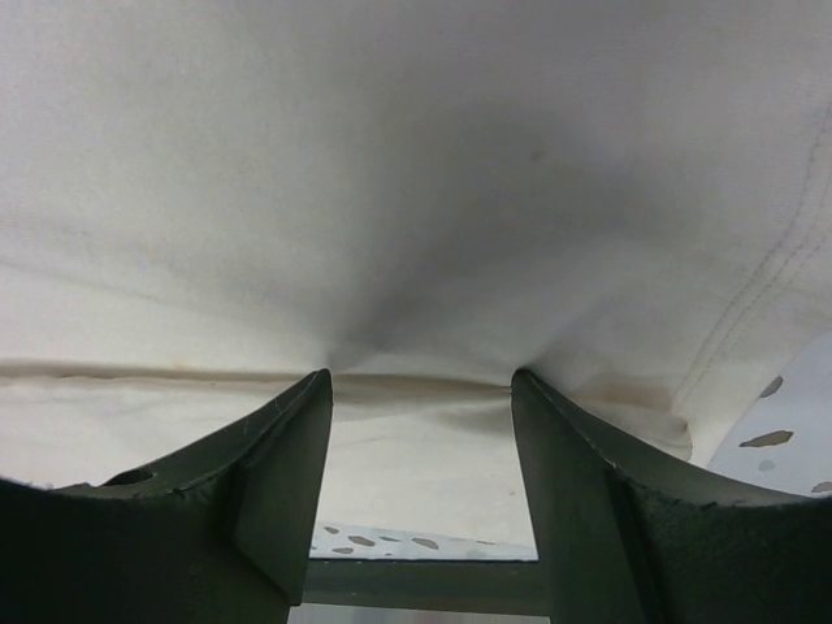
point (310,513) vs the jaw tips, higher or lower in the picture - lower
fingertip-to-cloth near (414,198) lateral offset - 0.1 centimetres left
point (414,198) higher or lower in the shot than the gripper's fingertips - higher
